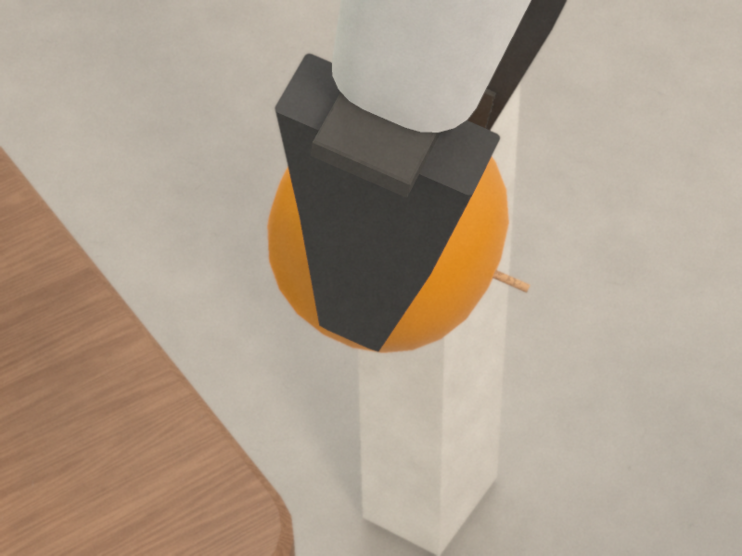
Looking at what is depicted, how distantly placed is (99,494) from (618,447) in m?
0.687

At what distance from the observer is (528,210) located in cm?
169.3

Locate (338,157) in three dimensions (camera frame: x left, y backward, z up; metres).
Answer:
(0.007, -0.368, 0.024)

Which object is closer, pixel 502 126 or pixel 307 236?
pixel 307 236

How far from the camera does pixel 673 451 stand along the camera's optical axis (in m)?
1.498

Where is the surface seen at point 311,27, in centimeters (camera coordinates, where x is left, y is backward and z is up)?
(6.1, -188.3, 25.7)

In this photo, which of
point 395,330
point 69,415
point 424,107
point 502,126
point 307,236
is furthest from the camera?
point 502,126

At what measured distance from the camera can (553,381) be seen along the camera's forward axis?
5.090ft

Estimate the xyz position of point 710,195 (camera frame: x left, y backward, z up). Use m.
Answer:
(-0.315, -1.704, 0.076)

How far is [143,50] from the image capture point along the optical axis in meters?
1.861

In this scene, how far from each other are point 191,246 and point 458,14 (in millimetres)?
1344

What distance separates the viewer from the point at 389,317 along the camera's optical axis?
455mm

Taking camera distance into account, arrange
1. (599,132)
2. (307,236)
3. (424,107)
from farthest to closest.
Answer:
(599,132)
(307,236)
(424,107)

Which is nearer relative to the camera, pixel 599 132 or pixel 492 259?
pixel 492 259

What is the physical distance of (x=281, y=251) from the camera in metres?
0.485

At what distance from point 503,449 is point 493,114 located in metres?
1.019

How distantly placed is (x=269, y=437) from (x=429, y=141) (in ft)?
3.799

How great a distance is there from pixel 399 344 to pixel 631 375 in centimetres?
108.8

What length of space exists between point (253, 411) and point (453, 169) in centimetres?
117.1

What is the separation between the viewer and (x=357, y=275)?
1.452 feet

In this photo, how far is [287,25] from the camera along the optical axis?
1.885 metres

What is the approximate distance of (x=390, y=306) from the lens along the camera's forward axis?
1.475 ft
